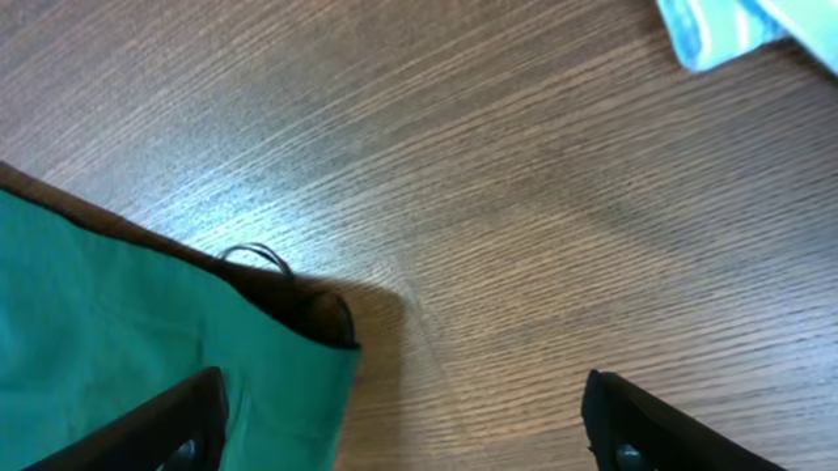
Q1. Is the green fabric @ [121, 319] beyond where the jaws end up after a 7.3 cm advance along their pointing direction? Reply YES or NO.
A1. YES

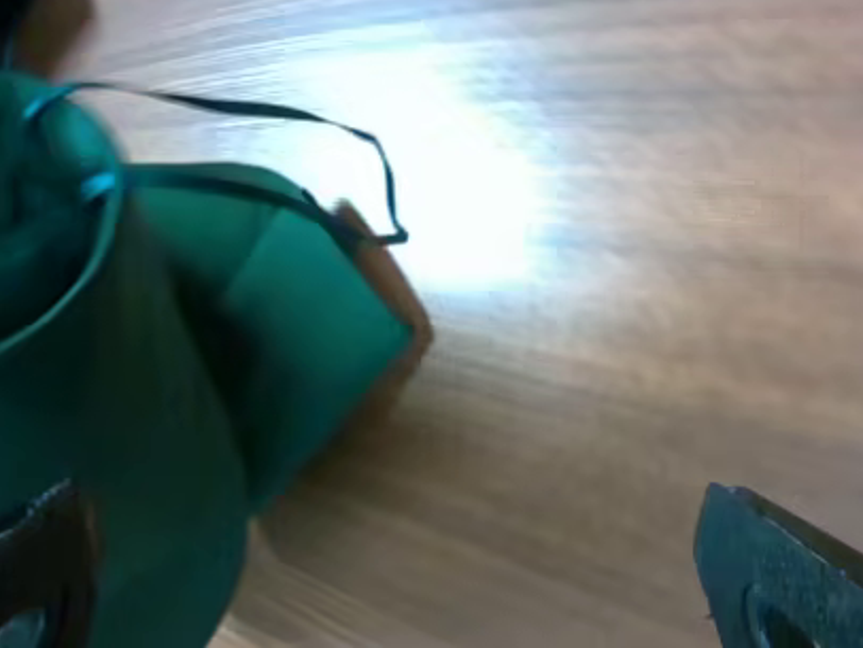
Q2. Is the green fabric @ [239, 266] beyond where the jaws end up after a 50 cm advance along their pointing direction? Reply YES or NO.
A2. NO

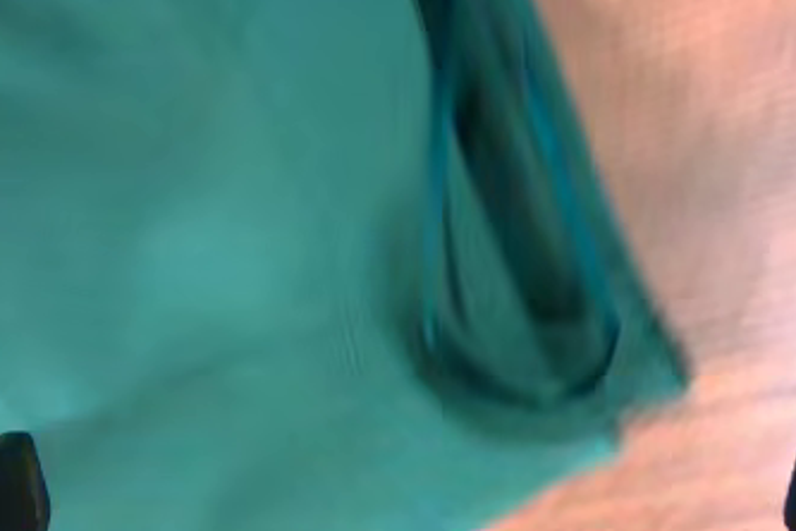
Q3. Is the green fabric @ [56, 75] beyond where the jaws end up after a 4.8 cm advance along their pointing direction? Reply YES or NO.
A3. YES

